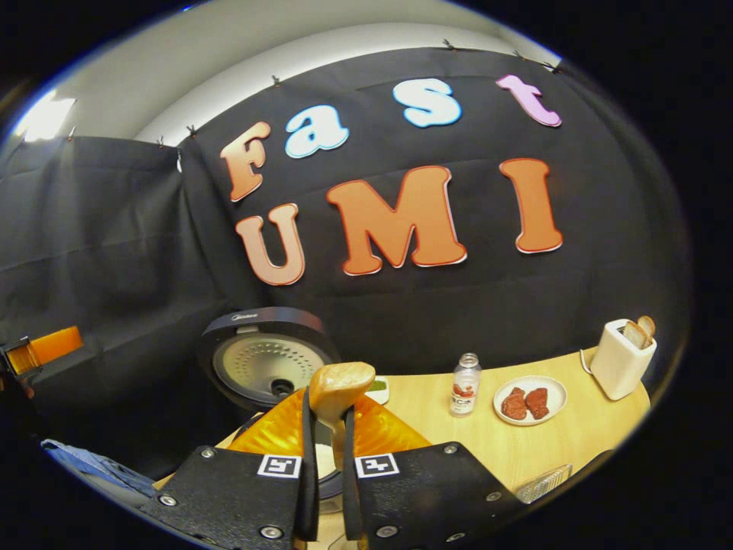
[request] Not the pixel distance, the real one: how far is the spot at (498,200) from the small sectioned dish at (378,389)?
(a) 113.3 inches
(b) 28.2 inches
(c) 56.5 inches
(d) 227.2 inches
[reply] b
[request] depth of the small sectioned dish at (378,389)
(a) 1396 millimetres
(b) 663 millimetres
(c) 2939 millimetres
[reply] b
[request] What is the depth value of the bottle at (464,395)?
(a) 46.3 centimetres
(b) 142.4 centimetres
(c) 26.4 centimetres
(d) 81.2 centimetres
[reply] a
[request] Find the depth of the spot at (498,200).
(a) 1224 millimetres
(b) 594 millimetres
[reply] b
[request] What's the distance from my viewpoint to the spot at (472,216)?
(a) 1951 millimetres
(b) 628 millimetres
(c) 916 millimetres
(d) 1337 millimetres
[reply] b
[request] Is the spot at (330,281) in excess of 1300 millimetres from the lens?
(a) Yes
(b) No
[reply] b
